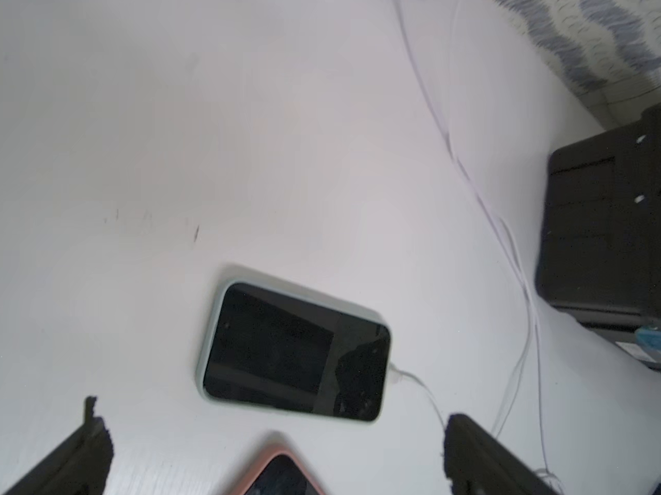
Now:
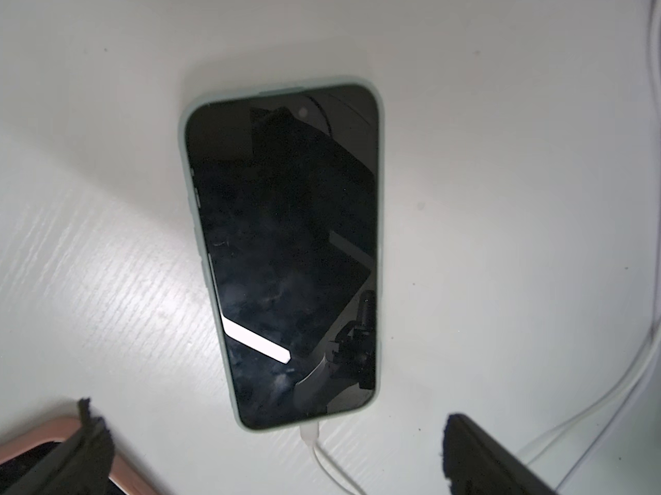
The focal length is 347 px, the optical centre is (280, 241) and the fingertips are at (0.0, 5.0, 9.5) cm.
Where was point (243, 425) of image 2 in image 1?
[364, 421]
